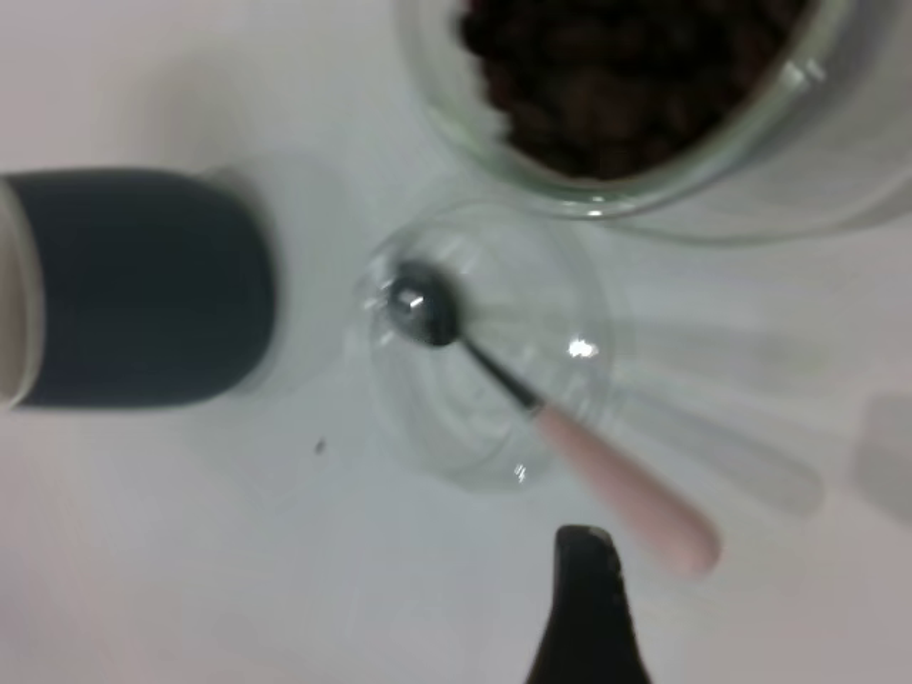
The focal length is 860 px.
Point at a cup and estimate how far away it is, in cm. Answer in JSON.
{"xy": [137, 288], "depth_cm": 28.5}
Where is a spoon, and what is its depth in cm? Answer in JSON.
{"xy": [422, 302], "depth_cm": 27.6}
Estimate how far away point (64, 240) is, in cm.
27.2
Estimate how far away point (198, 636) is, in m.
0.40
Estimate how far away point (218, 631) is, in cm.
38.9
